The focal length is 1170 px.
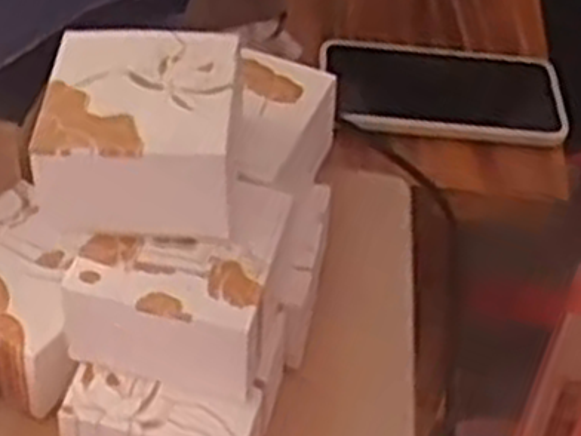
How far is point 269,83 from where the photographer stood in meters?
0.600

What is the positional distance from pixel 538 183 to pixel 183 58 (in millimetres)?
292

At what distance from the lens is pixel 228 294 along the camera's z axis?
1.648ft

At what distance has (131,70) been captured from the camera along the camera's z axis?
1.729ft

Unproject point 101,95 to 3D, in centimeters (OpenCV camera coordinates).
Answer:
(-8.4, -5.4, 51.4)

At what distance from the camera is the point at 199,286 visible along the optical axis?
50.7 centimetres

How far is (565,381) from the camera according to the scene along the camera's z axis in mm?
1208

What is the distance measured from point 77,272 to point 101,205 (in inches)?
1.24

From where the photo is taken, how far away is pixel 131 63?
1.739 feet

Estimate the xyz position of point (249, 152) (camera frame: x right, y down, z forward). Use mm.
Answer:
(-20, -32, 566)

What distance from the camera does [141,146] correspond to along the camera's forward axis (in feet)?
1.607

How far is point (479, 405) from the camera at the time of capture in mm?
1476

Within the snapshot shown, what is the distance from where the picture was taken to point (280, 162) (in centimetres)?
56.4

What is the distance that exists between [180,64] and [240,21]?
0.282 meters

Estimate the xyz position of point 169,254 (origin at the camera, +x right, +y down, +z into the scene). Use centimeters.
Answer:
(-5.4, 1.6, 51.9)
